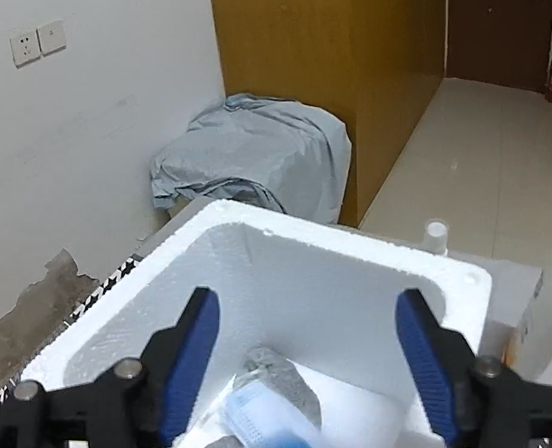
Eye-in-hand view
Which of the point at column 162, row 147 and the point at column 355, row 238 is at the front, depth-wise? The point at column 355, row 238.
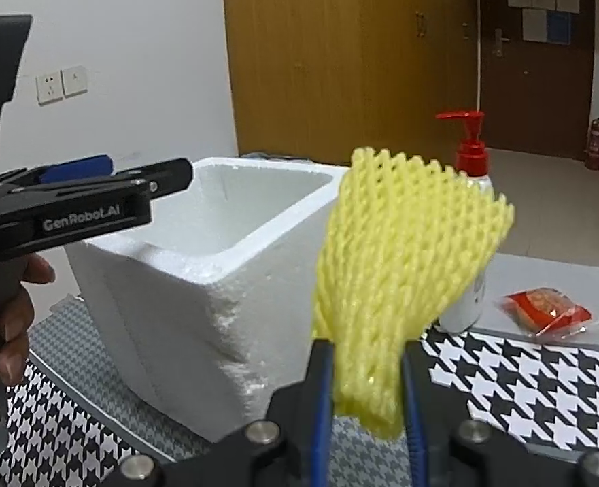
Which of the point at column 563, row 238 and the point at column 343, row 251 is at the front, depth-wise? The point at column 343, row 251.
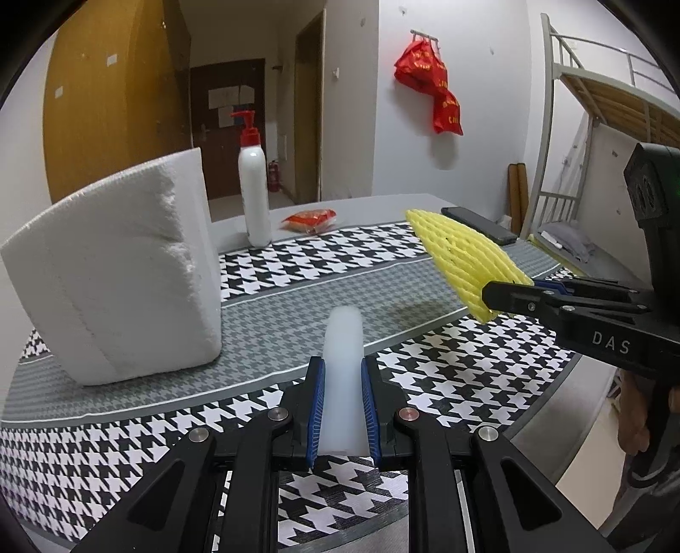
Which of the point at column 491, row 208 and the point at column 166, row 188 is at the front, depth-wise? The point at column 166, row 188.
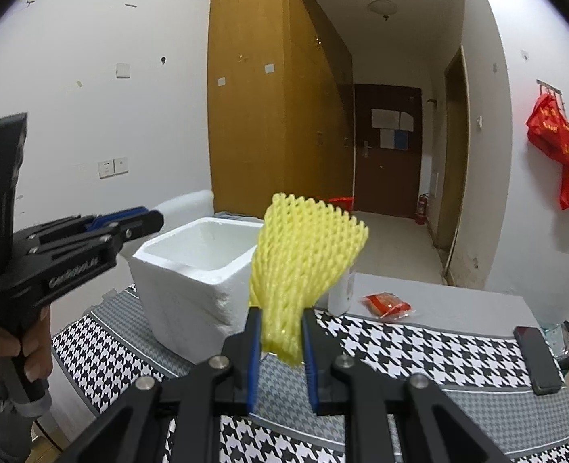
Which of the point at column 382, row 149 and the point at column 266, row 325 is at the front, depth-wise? The point at column 266, row 325.
